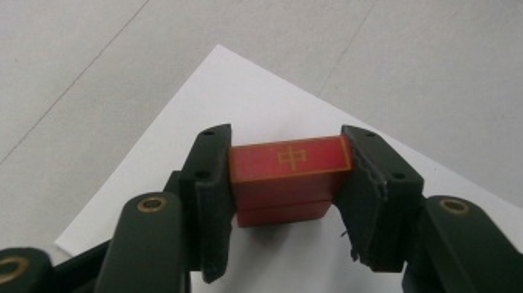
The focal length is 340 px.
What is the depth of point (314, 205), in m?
0.110
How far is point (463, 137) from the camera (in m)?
0.142
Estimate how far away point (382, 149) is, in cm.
9.3
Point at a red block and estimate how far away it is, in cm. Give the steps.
Pixel: (287, 174)
Edge pixels: (233, 187), (347, 175)
Apparent size = sqrt((347 - 233)^2 + (187 - 175)^2) = 115 px
Physical size: about 3.3 cm
Distance from the camera = focal length * physical size / apparent size = 340 * 3.3 / 115 = 9.8 cm
